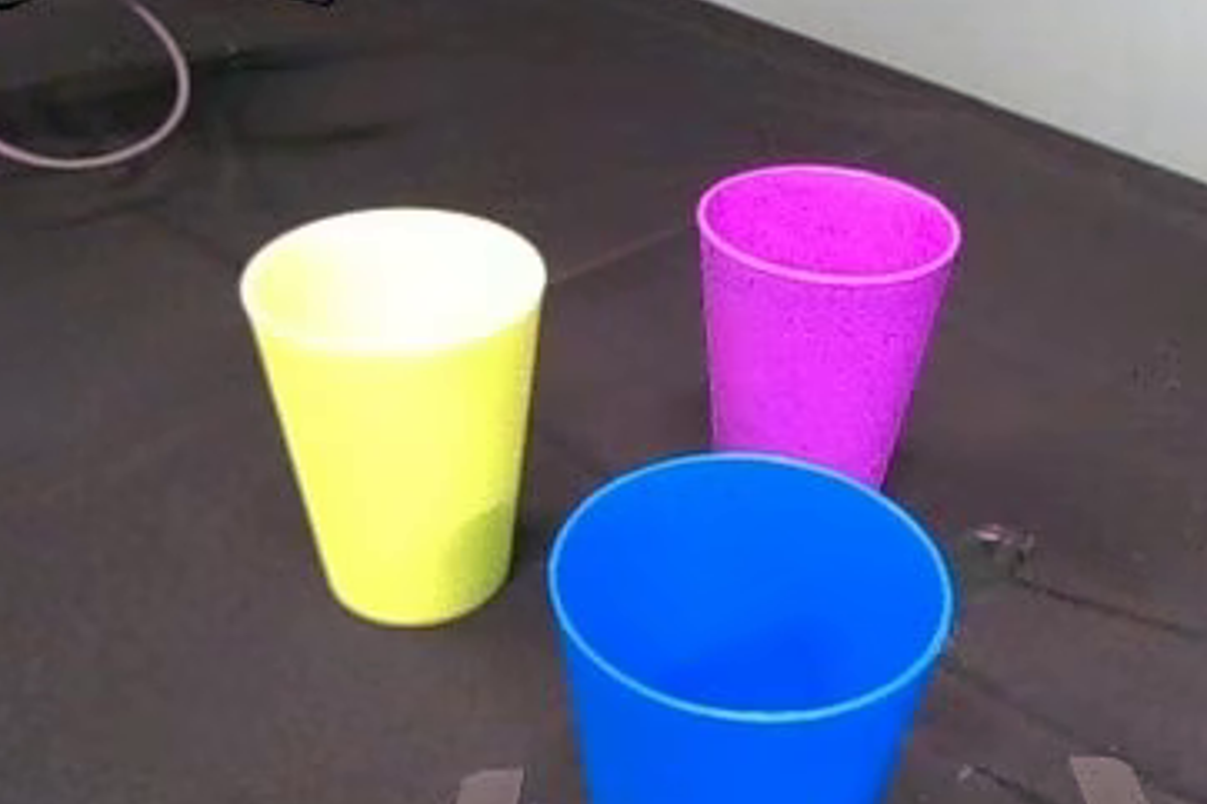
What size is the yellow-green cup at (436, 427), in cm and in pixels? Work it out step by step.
True size ≈ 9.4 cm
Endpoints: (371, 212), (488, 598)
Size in the image = sqrt((488 - 371)^2 + (598 - 212)^2) = 403 px
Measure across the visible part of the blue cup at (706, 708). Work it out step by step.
True size ≈ 5.4 cm
Endpoints: (566, 653), (885, 779)
Size in the image = sqrt((885 - 566)^2 + (779 - 653)^2) = 343 px
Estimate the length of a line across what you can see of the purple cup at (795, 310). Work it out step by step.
True size ≈ 5.4 cm
Endpoints: (706, 289), (926, 341)
Size in the image = sqrt((926 - 706)^2 + (341 - 289)^2) = 226 px
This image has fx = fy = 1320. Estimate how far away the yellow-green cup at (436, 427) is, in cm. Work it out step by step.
Depth = focal length * true size / size in the image = 1320 * 9.4 / 403 = 30.8 cm
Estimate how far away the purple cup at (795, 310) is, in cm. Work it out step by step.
Depth = focal length * true size / size in the image = 1320 * 5.4 / 226 = 31.5 cm
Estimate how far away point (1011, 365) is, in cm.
42.4
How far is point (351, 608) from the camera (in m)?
0.310
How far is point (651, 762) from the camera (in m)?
0.194
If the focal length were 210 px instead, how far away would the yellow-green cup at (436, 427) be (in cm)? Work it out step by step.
Depth = focal length * true size / size in the image = 210 * 9.4 / 403 = 4.9 cm
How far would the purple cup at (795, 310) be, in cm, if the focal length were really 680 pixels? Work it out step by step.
Depth = focal length * true size / size in the image = 680 * 5.4 / 226 = 16.2 cm
